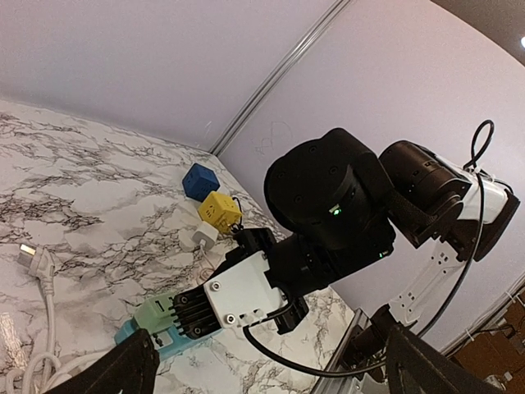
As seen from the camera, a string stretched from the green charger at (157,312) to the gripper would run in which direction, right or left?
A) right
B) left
A

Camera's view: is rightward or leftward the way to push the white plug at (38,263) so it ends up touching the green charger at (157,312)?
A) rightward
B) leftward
A

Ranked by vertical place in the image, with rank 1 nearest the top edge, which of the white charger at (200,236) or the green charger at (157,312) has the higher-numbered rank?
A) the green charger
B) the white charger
A

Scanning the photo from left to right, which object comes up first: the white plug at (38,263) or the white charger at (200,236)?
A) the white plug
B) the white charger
A

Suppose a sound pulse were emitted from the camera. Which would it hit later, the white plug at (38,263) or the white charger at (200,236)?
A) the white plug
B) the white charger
B

